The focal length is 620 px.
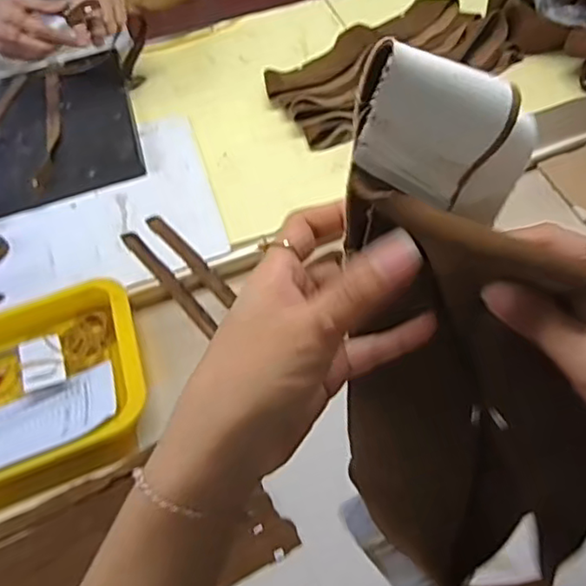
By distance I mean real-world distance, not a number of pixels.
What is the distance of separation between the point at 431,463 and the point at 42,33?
0.757 meters

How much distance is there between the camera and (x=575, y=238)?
257 millimetres

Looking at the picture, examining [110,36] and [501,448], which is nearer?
[501,448]

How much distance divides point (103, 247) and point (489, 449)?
0.597 metres

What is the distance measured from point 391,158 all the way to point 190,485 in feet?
0.515

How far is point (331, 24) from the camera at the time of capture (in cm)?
100.7

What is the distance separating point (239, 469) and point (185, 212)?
583mm

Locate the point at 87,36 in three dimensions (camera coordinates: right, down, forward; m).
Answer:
(-0.260, -0.337, 0.855)

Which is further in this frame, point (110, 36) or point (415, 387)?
point (110, 36)

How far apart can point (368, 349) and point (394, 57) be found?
0.132 metres

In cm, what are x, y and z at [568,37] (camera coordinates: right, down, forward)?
(38.6, -35.7, 80.7)

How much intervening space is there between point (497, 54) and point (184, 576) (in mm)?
845

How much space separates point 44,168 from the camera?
2.806 feet

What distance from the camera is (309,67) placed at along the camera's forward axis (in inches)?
37.13

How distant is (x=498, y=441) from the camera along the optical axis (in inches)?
12.42

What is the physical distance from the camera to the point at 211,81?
98.1cm

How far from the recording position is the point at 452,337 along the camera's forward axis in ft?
0.995

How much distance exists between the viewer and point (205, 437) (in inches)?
9.66

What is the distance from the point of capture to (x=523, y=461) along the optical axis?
0.315m

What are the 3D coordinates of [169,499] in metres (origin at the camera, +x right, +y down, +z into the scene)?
(-0.044, 0.079, 0.251)
